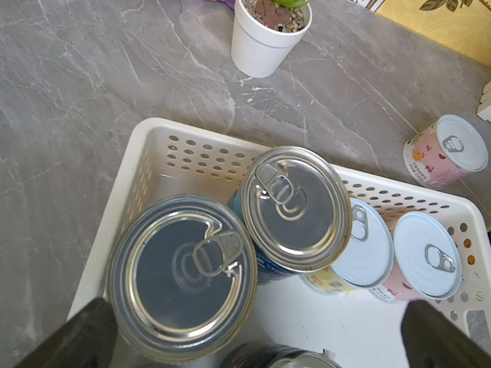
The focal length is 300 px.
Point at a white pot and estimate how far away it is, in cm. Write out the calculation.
Pixel: (262, 45)
Edges: (234, 16), (292, 47)
Apparent size = sqrt((292 - 234)^2 + (47 - 16)^2) = 66 px
Real size ≈ 7.4 cm
Distance = focal length * real size / apparent size = 300 * 7.4 / 66 = 33.6 cm
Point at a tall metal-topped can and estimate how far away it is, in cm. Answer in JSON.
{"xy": [292, 204], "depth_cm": 21.7}
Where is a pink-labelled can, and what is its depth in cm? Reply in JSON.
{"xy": [446, 153], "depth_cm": 36.5}
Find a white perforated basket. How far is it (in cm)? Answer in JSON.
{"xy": [177, 159], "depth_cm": 28.3}
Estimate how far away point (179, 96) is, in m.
0.360
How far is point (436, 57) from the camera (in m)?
0.563
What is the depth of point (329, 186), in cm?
23.1
